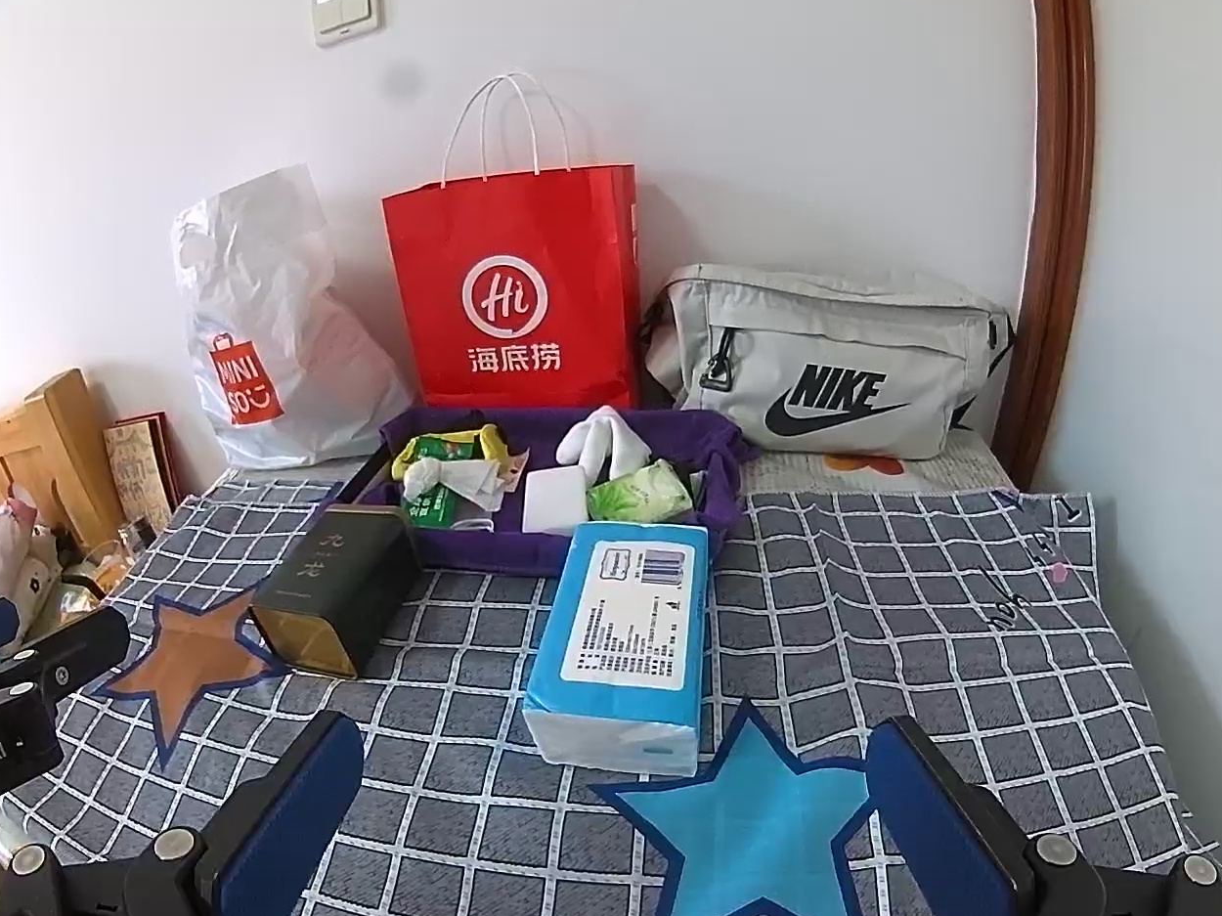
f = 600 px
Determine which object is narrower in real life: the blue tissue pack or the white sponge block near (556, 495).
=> white sponge block
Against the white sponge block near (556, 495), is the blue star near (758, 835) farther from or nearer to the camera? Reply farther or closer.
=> closer
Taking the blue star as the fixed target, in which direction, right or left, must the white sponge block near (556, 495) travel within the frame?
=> right
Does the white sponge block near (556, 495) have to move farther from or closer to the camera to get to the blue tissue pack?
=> closer
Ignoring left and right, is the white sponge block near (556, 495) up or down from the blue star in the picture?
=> up
